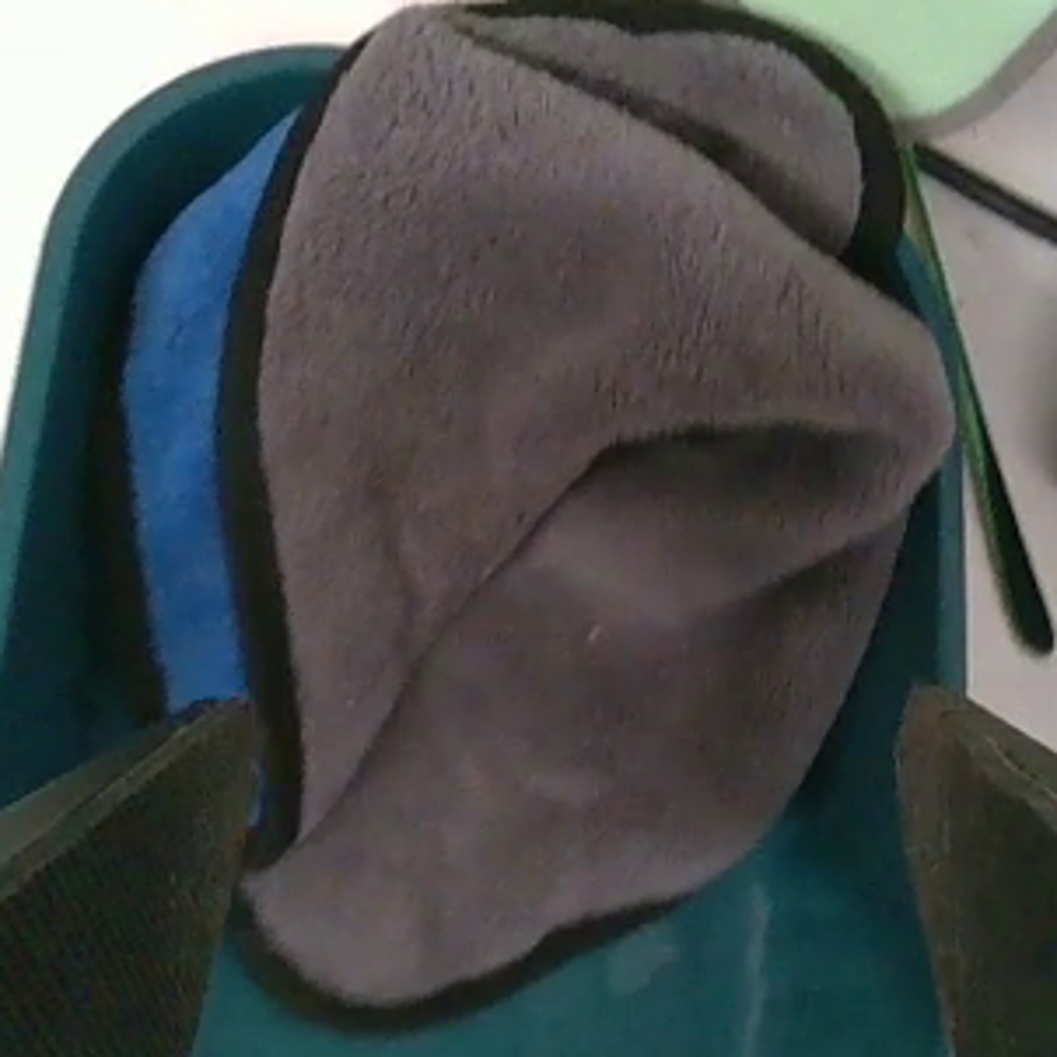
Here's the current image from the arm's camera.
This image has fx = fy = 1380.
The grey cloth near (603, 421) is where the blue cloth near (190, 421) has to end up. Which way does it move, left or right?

right

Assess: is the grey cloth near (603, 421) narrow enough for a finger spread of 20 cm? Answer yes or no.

yes

